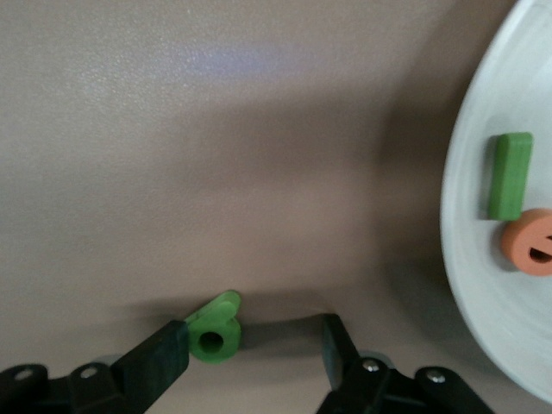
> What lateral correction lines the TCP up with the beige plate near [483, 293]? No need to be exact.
Right by 9 centimetres
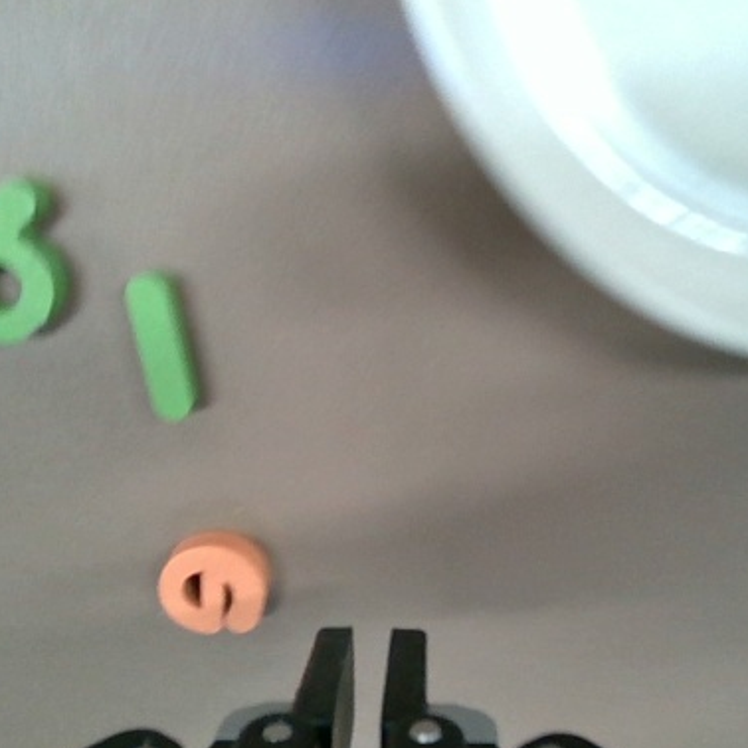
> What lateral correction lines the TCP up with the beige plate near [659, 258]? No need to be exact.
Right by 6 centimetres
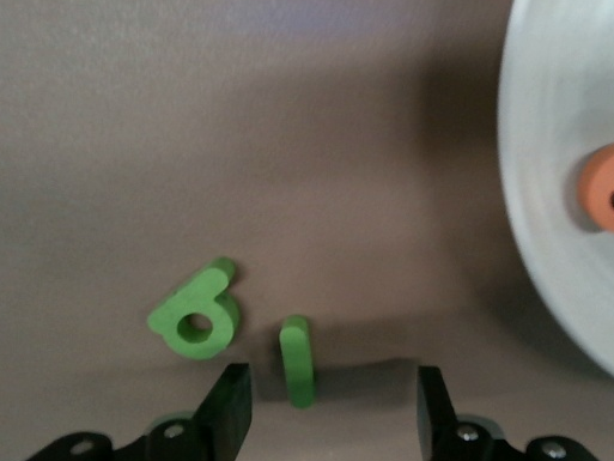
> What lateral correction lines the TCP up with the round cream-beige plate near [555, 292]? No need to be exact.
Right by 6 centimetres
